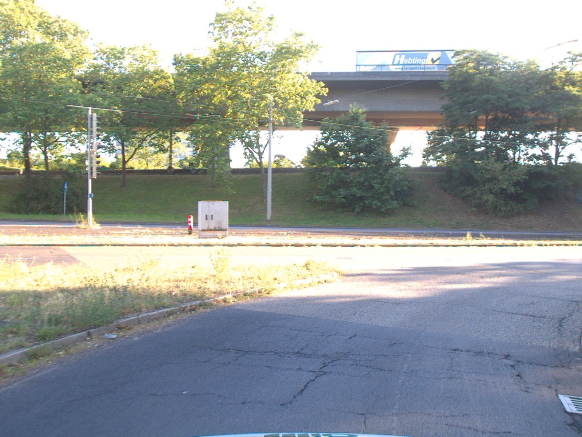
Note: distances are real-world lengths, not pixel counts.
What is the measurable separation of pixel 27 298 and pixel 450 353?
575cm

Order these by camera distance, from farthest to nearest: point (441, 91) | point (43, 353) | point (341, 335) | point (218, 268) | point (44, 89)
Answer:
point (441, 91)
point (44, 89)
point (218, 268)
point (341, 335)
point (43, 353)

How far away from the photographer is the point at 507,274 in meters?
16.3

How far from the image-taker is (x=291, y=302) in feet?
33.2

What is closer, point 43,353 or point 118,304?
point 43,353

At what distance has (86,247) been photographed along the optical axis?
19015 millimetres

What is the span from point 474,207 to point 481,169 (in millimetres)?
10198

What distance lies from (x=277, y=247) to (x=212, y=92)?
29191 mm

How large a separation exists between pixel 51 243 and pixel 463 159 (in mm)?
42751

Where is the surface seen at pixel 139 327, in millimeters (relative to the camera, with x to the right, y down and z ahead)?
(-1949, 1336, 7525)

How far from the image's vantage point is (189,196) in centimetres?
5579

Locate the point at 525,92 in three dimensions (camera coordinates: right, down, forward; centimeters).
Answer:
(2108, -1074, 5308)

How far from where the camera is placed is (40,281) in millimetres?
10132

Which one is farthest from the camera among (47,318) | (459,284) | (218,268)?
(459,284)

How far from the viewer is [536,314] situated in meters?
9.89

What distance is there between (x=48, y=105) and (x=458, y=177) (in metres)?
36.6

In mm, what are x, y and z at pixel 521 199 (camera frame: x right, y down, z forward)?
(21946, -1756, 56400)

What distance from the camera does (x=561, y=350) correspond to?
7.28m

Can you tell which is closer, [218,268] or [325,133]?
[218,268]

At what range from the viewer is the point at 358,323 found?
8.41m

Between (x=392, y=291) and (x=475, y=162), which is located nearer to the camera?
(x=392, y=291)

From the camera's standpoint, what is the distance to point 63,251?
57.6ft

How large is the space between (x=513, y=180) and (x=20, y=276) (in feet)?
156
